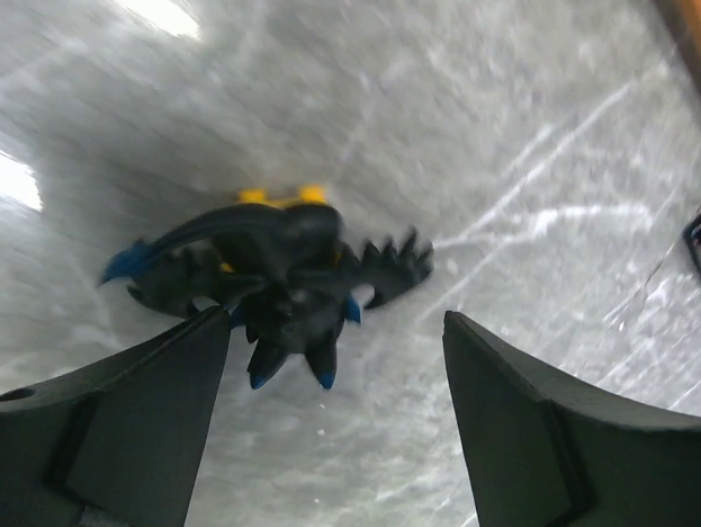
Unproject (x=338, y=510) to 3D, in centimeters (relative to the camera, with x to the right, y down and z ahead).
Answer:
(-0.7, 13.1, 23.2)

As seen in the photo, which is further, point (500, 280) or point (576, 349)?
point (576, 349)

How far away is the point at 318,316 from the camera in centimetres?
14.8

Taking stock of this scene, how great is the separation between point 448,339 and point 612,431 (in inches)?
3.47

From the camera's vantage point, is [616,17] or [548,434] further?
[616,17]

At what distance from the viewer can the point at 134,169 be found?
13.5 cm

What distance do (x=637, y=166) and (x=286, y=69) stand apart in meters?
0.197

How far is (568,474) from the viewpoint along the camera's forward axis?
0.064 metres

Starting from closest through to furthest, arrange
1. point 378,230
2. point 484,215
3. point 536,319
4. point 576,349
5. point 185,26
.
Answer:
point 185,26, point 378,230, point 484,215, point 536,319, point 576,349

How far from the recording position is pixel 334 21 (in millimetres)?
143

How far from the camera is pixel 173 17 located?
0.125 m

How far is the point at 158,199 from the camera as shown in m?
0.141

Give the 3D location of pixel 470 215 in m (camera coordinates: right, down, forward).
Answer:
(0.054, -0.021, 0.197)

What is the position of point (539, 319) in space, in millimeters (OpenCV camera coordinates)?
(106, 31, 244)

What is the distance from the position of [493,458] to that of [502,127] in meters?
0.140

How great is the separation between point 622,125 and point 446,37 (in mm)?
116

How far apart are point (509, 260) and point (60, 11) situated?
19.6 centimetres

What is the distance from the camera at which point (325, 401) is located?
7.89 inches

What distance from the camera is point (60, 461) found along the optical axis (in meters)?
0.065

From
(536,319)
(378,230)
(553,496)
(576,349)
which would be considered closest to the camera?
(553,496)

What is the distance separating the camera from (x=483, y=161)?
0.620 feet

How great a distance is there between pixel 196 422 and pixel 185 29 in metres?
0.112

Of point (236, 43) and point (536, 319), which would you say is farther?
point (536, 319)
